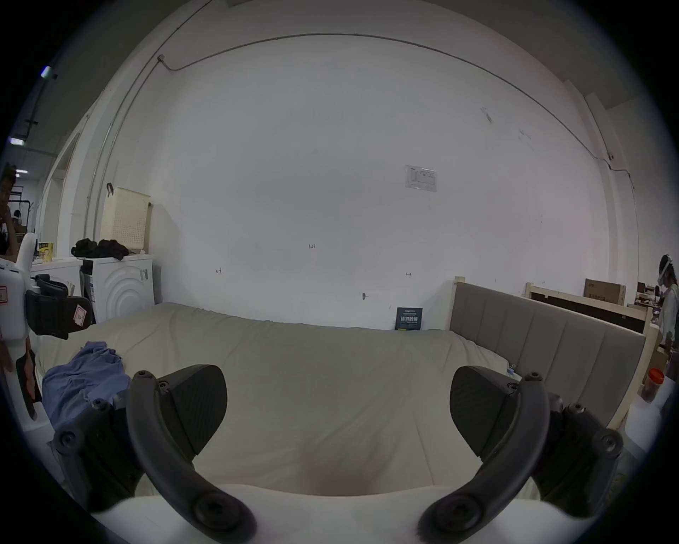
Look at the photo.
For this image, determine the depth of the point at (469, 167). Answer in a sentence.
Answer: It's about 113.4 cm away.
The point at (269, 328) closer than the point at (492, 282)?
Answer: Yep
Tell me how far into the scene the point at (242, 209) sits, measured from the camera. Answer in a sentence.
Answer: It's roughly 117.4 cm from the lens.
I want to know how far the point at (221, 282) is from the camera. Answer in a sentence.
Answer: It's 120.8 cm away.
